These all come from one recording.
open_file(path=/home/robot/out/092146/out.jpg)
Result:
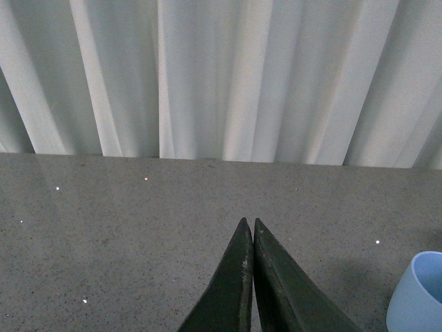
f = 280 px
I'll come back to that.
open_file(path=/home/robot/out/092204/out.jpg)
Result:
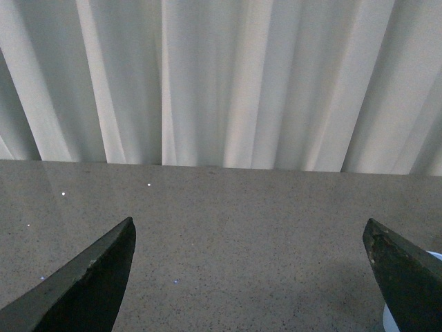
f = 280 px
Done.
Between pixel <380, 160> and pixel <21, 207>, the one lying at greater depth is pixel <380, 160>.
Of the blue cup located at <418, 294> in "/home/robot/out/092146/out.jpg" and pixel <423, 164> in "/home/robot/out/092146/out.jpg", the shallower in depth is the blue cup located at <418, 294> in "/home/robot/out/092146/out.jpg".
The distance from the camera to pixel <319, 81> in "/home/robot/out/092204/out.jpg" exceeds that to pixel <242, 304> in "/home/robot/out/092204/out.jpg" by 20.5 centimetres.
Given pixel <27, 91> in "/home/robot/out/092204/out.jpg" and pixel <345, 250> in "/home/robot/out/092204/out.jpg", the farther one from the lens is pixel <27, 91> in "/home/robot/out/092204/out.jpg".
